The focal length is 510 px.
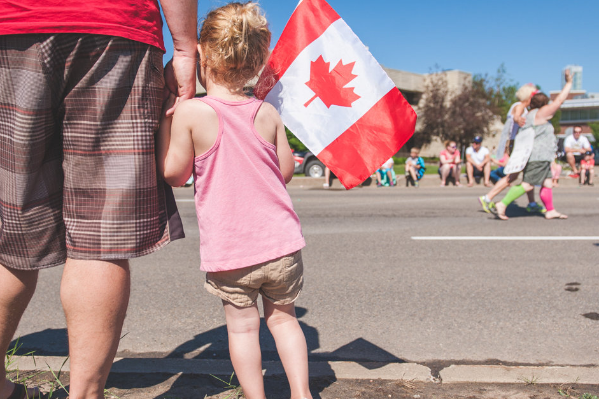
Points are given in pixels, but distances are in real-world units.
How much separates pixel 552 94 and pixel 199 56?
3557 inches

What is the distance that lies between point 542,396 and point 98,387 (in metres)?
1.82

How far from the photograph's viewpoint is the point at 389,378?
2379mm

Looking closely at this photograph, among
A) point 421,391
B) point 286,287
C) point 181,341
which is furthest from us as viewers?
point 181,341

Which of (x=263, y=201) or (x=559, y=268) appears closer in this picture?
(x=263, y=201)

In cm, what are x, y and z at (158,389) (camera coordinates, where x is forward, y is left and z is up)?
(224, 63, -85)

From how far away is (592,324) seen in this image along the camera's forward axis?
3213mm

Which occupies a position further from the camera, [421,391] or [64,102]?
[421,391]

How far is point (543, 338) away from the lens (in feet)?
9.79

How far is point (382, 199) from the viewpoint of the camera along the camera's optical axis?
10966 mm

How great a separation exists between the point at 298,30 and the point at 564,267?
3783 mm

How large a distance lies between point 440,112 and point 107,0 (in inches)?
1314

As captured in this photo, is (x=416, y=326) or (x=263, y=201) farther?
(x=416, y=326)

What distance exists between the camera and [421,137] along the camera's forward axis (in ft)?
117

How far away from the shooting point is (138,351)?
2.79 metres

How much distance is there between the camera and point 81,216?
1.56 metres

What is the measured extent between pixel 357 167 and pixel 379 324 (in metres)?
1.48

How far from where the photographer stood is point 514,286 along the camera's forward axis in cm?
407

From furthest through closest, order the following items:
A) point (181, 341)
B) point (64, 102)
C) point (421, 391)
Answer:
point (181, 341)
point (421, 391)
point (64, 102)

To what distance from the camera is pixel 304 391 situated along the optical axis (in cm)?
181

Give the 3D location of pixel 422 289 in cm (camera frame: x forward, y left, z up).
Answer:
(401, -96, -70)

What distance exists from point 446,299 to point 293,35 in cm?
242

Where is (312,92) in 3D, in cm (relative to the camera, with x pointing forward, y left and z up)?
(209, -5, 43)
